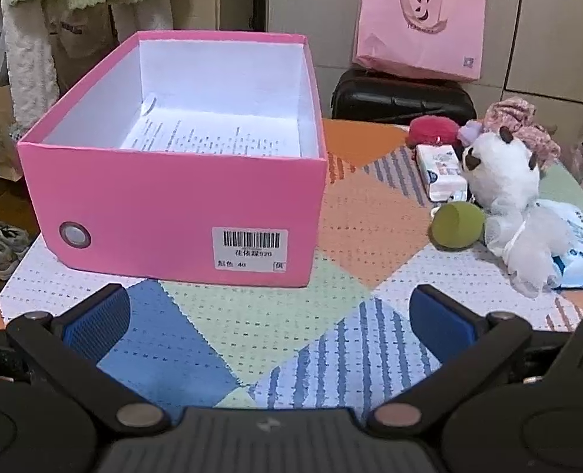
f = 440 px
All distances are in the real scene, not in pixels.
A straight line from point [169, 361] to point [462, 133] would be 14.7 inches long.
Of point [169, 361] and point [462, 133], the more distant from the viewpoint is point [462, 133].
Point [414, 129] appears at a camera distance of 18.5 inches.
